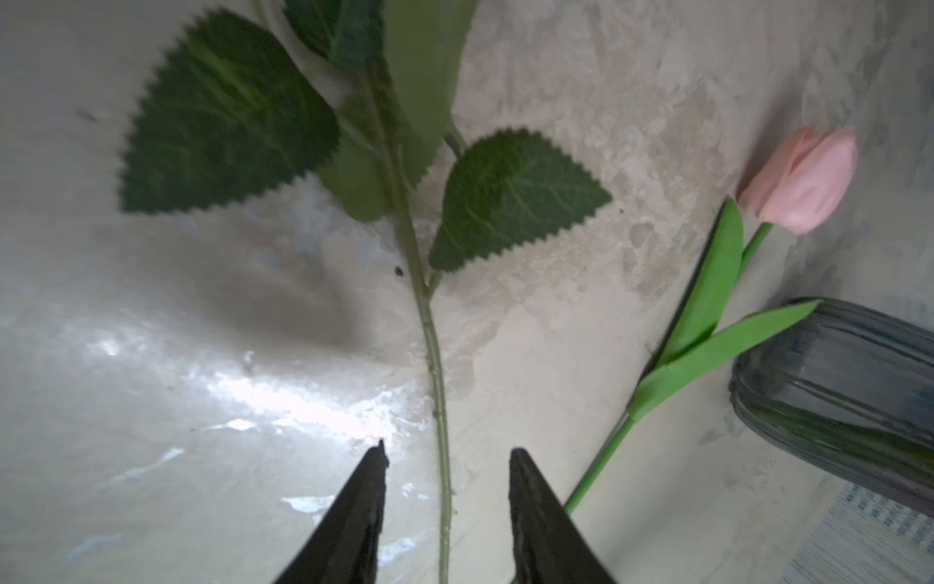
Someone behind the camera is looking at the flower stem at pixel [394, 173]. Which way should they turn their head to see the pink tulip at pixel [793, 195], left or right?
Right.

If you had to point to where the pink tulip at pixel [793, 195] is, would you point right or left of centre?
Right.

